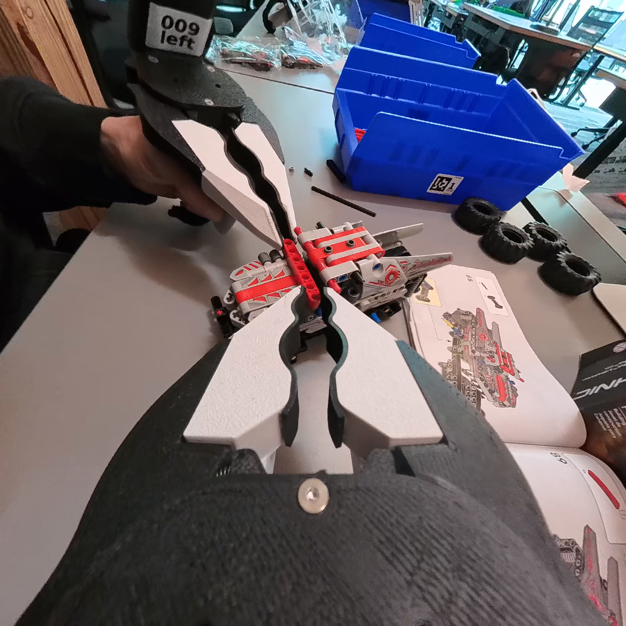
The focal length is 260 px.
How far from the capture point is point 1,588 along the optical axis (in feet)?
0.400

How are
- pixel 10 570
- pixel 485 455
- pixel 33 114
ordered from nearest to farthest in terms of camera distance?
pixel 485 455 → pixel 10 570 → pixel 33 114

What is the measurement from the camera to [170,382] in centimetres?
18.7

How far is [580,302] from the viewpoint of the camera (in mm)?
320

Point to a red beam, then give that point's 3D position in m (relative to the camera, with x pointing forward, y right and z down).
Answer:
(302, 273), at (0.156, -0.006, -0.024)

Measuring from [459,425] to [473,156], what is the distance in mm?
386

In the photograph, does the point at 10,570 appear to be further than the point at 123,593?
Yes

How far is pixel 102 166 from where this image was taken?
0.224m

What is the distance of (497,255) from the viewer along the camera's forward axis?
33.7 cm

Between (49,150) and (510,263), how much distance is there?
49.3 centimetres

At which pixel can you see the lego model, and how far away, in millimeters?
(325, 277), 151 millimeters

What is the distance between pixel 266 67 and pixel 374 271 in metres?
0.727

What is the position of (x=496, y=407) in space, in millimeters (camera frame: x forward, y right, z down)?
(204, 143, 73)

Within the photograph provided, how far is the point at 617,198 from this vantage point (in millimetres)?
2256

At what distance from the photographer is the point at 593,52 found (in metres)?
3.532

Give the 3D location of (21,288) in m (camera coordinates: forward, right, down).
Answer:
(0.223, -0.248, -0.021)

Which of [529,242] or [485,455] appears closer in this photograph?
[485,455]

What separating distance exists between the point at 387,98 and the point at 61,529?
0.613 m

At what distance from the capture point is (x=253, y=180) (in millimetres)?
193
